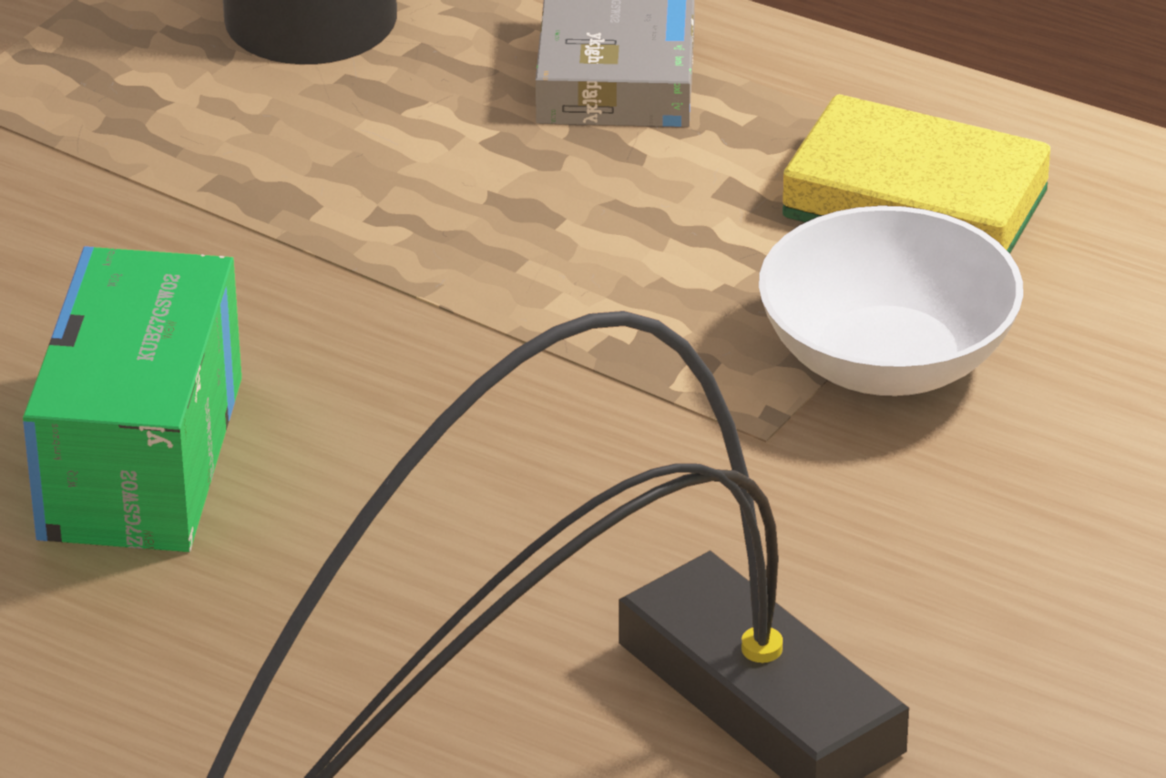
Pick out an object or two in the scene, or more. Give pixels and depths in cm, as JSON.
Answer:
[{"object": "sponge", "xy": [915, 168], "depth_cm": 208.2}]

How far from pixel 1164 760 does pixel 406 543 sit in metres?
0.34

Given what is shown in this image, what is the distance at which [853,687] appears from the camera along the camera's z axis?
179.9 cm

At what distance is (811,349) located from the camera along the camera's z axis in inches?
76.97

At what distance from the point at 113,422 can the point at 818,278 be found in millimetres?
354

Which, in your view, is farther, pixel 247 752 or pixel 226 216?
pixel 226 216

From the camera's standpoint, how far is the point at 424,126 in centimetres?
215.9

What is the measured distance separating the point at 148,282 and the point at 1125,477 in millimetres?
441

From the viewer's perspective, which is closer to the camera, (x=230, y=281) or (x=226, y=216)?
(x=230, y=281)

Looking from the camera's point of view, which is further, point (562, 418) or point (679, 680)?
point (562, 418)

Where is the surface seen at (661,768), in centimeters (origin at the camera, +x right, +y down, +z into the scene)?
(3.2, 15.6, 180.4)

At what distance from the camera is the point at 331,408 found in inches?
78.31

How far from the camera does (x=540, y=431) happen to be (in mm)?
1976

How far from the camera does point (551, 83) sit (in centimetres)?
214.4

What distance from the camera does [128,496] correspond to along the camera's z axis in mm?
1895

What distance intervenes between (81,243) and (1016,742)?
1.778ft

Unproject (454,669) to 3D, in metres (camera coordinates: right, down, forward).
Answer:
(-0.054, 0.118, 1.852)

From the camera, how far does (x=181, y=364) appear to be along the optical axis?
1.90 metres
